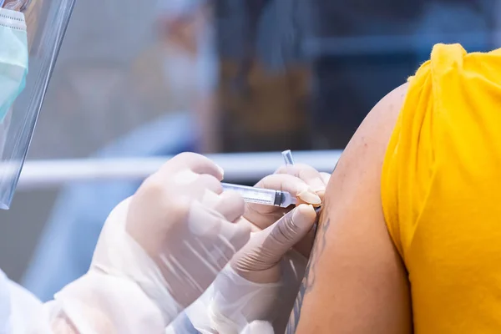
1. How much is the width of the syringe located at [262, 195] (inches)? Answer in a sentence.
The breadth of the syringe located at [262, 195] is about 0.5 inches.
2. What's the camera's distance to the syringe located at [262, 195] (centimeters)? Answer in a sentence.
The estimated depth of the syringe located at [262, 195] from the camera is 69.6 centimeters.
